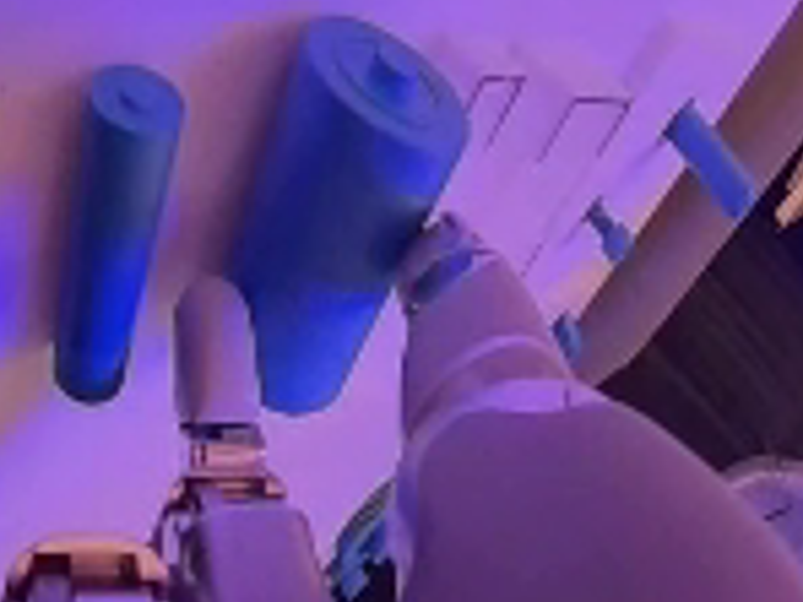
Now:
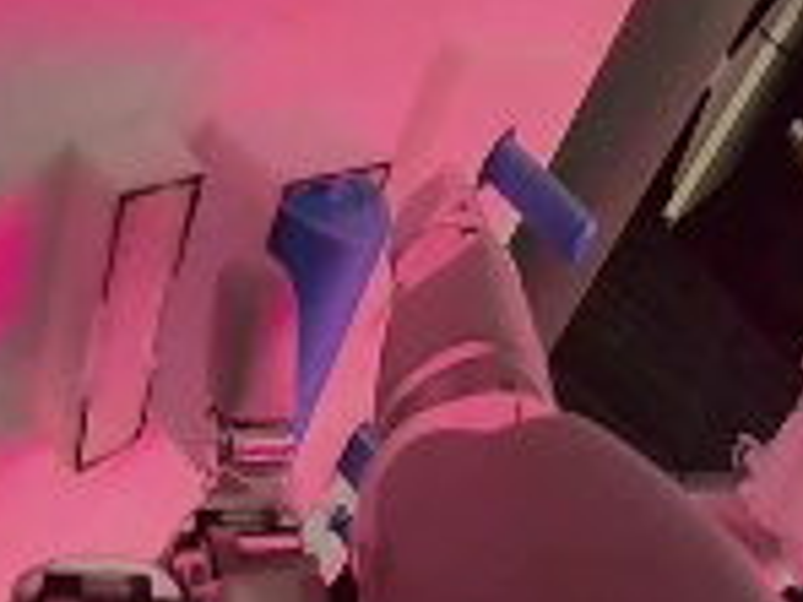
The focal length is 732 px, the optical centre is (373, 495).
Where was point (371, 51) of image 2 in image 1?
[615, 12]
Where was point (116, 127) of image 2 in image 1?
[460, 26]
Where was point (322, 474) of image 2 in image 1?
hidden
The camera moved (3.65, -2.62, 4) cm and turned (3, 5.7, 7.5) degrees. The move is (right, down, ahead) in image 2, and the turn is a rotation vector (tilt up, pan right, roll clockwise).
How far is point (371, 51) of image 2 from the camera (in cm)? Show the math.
In image 1: (615, 12)
Lens distortion: too large to triangulate
Depth by eye ≈ 15.8 cm
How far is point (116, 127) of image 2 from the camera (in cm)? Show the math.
In image 1: (460, 26)
Lens distortion: too large to triangulate
Depth by eye ≈ 11.2 cm
